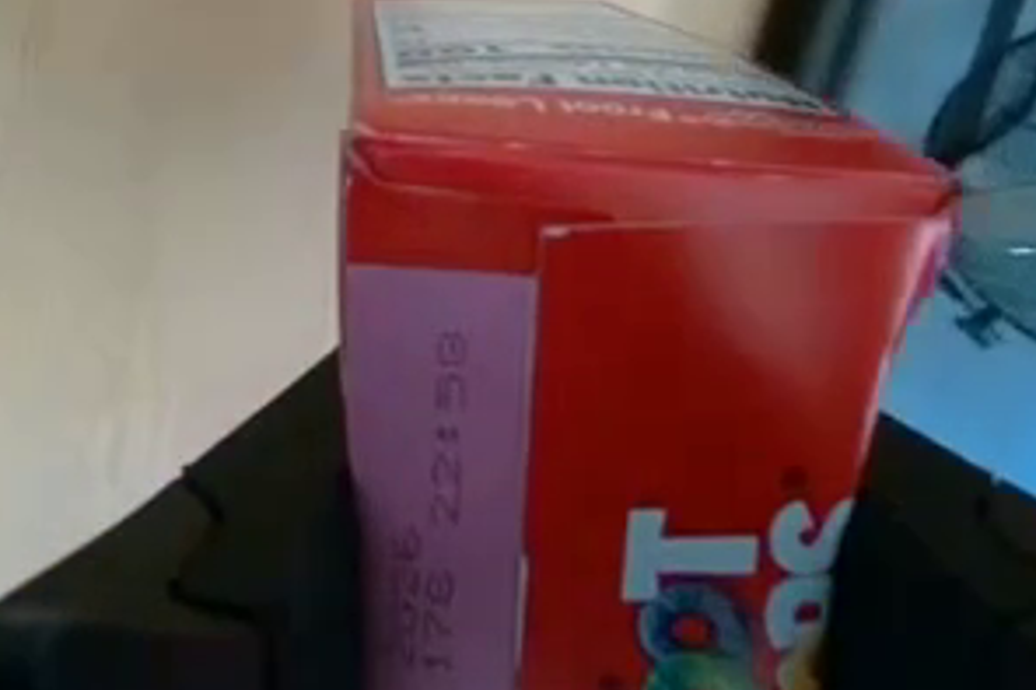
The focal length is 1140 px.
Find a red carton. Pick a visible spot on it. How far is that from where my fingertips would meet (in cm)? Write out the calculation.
Where the fingertips would meet: pixel (563, 390), depth: about 10.9 cm
Red carton: pixel (642, 239), depth: about 7.0 cm
Forward = object depth - fingertip depth = 7.0 - 10.9 = -3.9 cm
Right of the fingertips: about 0.1 cm
Down from the fingertips: about -1.6 cm
Total distance = sqrt(forward^2 + right^2 + down^2) = sqrt((-3.9)^2 + 0.1^2 + (-1.6)^2) = 4.2 cm
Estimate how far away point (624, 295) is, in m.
0.07
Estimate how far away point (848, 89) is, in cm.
28.0
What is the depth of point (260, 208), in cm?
24.4
